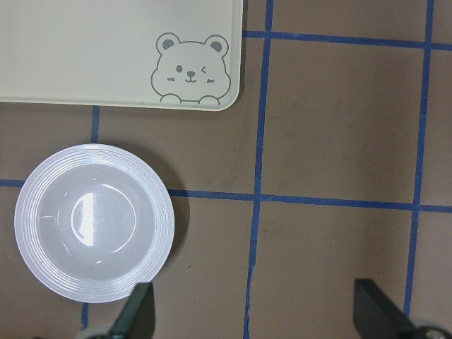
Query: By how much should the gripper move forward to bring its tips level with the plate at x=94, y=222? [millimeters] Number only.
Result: 315
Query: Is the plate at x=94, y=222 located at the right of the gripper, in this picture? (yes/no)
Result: no
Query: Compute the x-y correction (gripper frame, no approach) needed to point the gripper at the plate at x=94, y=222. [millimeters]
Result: 207 left; 55 down
